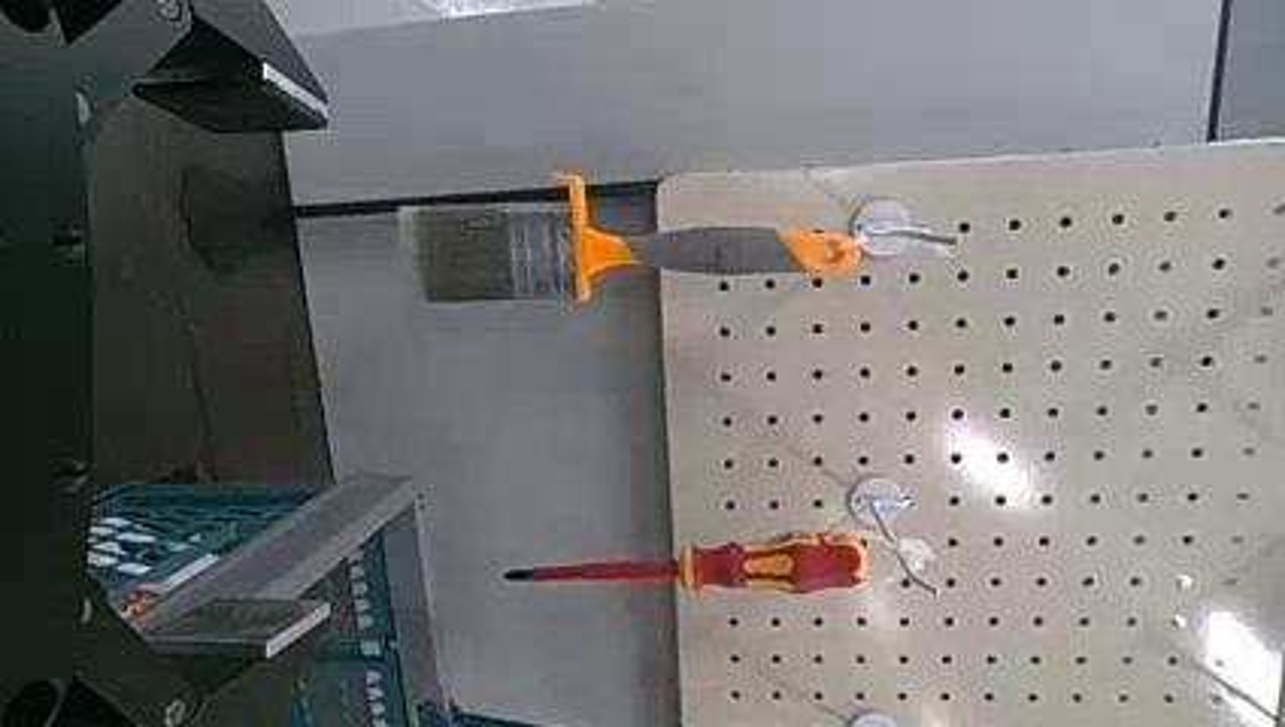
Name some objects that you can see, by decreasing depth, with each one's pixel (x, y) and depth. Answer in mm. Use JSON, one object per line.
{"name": "white hook", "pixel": [874, 501], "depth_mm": 427}
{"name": "white pegboard", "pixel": [1080, 407], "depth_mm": 406}
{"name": "red screwdriver", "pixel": [789, 561], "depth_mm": 358}
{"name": "white hook", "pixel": [886, 228], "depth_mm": 339}

